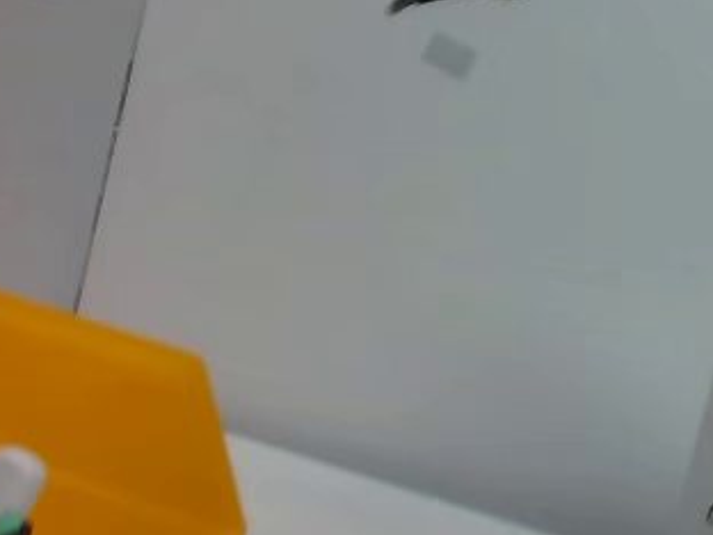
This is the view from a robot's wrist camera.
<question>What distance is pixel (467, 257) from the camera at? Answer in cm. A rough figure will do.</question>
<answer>Maybe 84 centimeters.</answer>
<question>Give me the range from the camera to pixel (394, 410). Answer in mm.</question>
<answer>Close to 863 millimeters.</answer>
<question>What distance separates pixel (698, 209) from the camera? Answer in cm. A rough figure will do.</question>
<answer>I'd say 81 centimeters.</answer>
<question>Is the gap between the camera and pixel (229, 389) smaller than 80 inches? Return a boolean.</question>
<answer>True</answer>
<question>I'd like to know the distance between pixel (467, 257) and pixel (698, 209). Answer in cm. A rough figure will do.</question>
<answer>I get 14 centimeters.</answer>
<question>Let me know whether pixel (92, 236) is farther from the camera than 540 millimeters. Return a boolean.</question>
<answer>True</answer>
